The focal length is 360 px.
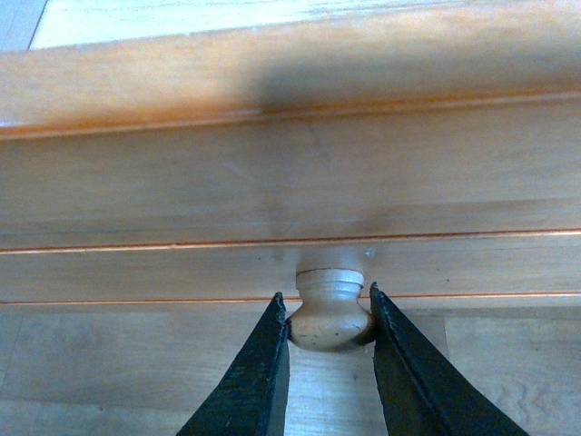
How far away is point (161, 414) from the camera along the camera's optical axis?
0.390 metres

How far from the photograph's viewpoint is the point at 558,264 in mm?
85

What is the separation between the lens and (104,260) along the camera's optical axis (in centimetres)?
8.6

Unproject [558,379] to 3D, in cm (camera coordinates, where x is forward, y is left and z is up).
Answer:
(37.8, -28.2, -16.6)

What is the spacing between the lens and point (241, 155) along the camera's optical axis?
0.051m

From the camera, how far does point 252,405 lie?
6.2 centimetres

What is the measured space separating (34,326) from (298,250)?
0.490 m

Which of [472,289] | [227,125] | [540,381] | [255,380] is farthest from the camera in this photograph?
[540,381]

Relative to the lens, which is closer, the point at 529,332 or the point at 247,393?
the point at 247,393

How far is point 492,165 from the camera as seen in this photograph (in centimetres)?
5.1

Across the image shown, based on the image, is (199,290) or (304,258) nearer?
(304,258)

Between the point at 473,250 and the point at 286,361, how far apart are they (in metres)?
0.050

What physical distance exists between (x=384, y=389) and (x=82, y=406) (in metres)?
0.437

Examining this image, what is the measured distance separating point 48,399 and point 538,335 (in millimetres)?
552

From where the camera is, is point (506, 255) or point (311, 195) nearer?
point (311, 195)

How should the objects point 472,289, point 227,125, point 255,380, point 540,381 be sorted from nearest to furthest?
1. point 227,125
2. point 255,380
3. point 472,289
4. point 540,381

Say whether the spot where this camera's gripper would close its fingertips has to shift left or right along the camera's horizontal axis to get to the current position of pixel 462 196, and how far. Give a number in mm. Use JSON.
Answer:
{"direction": "right", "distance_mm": 19}

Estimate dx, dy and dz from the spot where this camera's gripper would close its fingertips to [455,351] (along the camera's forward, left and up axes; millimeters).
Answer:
(298, -174, -122)

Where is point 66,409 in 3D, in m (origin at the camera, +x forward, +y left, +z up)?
(0.399, 0.250, -0.208)

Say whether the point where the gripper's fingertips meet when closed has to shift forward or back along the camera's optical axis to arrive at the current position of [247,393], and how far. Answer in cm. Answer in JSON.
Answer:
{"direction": "back", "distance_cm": 3.6}

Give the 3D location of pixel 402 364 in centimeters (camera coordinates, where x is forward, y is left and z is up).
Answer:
(7.4, -2.3, -2.9)

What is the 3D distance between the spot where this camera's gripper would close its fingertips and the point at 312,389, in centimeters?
33.7

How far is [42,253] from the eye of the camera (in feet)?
0.274

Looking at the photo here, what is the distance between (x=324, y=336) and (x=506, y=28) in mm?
72

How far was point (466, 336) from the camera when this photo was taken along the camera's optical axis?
0.403m

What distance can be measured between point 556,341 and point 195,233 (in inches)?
18.22

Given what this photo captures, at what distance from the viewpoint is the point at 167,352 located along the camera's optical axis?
41.4 cm
